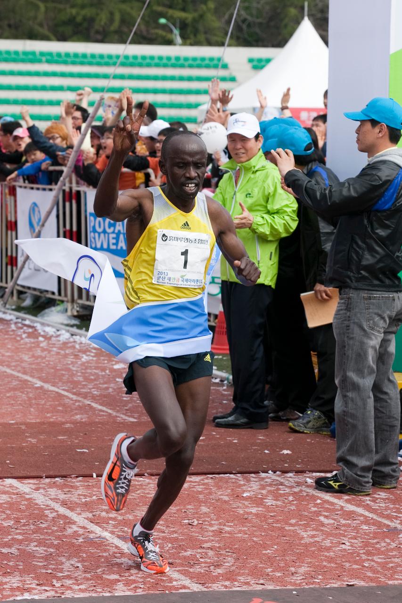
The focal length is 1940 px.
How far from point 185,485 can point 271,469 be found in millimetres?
1077

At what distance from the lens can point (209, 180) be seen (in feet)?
73.6

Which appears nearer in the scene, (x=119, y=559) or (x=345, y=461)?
(x=119, y=559)

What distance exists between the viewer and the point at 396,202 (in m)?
11.8

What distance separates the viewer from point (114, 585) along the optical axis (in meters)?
8.49

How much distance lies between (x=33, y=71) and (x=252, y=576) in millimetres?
62458

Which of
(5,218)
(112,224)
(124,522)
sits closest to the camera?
(124,522)

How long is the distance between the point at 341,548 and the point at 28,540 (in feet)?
5.14

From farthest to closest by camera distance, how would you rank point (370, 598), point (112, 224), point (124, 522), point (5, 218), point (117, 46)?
point (117, 46), point (5, 218), point (112, 224), point (124, 522), point (370, 598)

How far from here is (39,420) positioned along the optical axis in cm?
1534

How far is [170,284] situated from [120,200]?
52cm

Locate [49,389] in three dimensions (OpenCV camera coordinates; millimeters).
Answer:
(-1390, 812, 17812)

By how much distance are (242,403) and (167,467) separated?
628 centimetres

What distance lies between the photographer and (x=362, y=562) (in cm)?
930

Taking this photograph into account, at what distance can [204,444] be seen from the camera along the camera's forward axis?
1404cm

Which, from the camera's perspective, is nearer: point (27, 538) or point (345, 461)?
point (27, 538)

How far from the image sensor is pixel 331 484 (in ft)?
39.0

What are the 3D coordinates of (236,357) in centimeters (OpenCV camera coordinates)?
(28, 44, 1515)

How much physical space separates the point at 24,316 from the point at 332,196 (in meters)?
14.6

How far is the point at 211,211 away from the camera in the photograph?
9.51m

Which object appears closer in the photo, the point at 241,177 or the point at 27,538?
the point at 27,538

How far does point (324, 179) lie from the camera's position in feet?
47.0

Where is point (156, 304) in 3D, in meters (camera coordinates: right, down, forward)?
(-0.21, 0.01, 9.07)
